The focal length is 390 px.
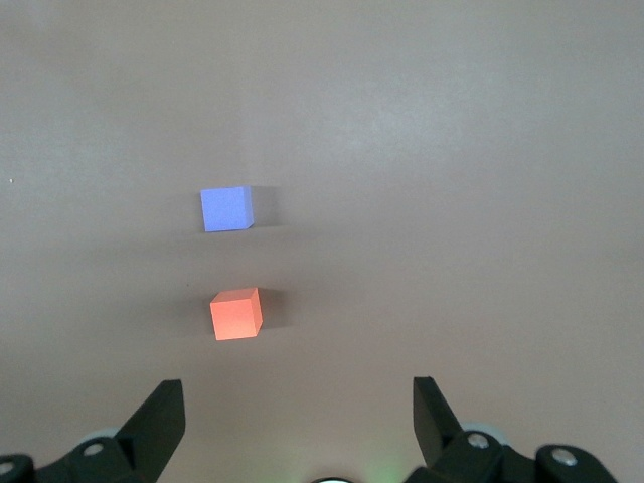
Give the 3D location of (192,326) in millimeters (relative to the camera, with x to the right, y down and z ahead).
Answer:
(-220, 139, 647)

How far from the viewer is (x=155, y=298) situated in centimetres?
63.8

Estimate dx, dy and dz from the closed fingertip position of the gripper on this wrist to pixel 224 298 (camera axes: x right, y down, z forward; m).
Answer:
(-0.142, 0.025, 0.432)

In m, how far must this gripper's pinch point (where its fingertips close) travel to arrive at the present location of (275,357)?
0.516

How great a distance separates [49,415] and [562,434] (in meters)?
0.906

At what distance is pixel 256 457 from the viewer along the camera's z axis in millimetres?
696

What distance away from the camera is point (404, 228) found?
1.999 feet

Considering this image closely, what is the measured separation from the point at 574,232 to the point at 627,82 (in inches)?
8.98

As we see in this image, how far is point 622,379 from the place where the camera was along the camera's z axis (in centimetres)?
65.6

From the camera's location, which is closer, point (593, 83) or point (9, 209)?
point (593, 83)

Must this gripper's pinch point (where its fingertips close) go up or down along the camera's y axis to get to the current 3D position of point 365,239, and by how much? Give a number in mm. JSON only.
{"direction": "up", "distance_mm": 65}

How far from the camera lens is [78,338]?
65.3 centimetres

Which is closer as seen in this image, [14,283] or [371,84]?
[371,84]

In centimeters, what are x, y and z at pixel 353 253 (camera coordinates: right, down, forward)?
(4.6, 1.6, 61.8)

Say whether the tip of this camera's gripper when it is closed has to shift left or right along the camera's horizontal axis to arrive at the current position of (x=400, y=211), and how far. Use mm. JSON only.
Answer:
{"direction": "right", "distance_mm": 129}

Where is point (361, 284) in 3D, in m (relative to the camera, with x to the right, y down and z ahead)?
(0.060, 0.066, 0.629)

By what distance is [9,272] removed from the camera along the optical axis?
2.070ft

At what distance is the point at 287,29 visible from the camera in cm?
55.3

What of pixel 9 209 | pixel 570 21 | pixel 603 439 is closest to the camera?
pixel 570 21

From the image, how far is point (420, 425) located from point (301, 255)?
1.589 ft

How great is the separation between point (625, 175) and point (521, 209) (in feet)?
0.530

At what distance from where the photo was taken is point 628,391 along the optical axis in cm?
66.0

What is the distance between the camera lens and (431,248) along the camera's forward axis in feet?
2.018

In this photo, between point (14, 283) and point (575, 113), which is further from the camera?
point (14, 283)

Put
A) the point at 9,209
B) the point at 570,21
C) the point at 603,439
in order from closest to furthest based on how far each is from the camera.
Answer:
1. the point at 570,21
2. the point at 9,209
3. the point at 603,439

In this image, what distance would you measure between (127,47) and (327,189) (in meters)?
0.357

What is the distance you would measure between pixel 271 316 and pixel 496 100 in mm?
481
